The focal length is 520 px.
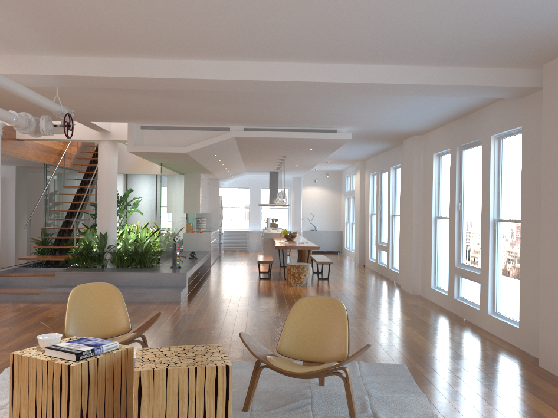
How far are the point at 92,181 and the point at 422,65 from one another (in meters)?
8.36

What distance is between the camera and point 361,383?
168 inches

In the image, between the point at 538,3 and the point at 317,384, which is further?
the point at 317,384

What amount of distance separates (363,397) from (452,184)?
433cm

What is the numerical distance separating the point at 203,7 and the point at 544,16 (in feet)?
7.77

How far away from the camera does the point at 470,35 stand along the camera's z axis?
4.05 metres

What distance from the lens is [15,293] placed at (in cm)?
779

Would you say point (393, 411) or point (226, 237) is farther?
point (226, 237)

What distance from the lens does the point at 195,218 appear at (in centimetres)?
1402

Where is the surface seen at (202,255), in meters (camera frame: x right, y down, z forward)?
(-1.71, 1.04, 11.63)

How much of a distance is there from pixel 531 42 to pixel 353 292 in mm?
5664

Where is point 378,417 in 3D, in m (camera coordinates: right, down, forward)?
(0.67, 1.40, 3.50)

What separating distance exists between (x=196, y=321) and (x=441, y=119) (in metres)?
4.30

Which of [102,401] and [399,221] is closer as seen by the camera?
[102,401]

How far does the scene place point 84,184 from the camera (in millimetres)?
11217

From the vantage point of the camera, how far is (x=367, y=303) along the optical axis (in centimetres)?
799

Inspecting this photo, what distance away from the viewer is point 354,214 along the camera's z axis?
15.6 meters

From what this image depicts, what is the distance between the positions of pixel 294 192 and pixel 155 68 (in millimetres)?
13188

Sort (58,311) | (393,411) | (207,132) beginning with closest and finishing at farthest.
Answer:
(393,411) < (58,311) < (207,132)

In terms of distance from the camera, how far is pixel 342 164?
1464cm

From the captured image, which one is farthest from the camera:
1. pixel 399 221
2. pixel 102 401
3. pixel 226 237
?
pixel 226 237

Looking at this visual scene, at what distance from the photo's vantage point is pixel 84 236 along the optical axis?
9.17 metres

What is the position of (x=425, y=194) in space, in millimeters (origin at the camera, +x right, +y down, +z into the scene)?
(2421, -243, 8616)
